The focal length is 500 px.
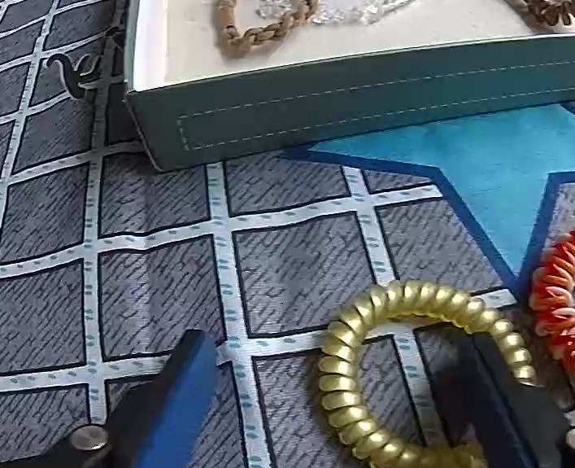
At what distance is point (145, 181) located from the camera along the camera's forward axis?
0.537 feet

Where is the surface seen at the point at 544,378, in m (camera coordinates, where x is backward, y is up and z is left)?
(-0.116, -0.039, -0.067)

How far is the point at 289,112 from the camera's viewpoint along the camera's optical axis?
150mm

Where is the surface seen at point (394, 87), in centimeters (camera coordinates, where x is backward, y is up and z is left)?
(-14.8, 4.5, -3.3)

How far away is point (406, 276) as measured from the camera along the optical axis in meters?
0.137

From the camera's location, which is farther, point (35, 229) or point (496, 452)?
point (35, 229)

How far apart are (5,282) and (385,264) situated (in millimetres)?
123

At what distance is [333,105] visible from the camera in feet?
0.492

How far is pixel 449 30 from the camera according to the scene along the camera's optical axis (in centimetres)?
19.0

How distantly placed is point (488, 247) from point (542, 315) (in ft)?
0.093

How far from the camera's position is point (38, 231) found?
157mm

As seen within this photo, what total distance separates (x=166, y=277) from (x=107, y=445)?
0.229ft

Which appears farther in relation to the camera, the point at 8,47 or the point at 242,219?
the point at 8,47

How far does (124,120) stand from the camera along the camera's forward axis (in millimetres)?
178

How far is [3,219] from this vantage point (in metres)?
0.162

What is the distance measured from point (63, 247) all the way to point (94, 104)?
0.211ft

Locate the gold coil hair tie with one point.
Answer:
[417,378]

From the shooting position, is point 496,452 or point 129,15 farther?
point 129,15
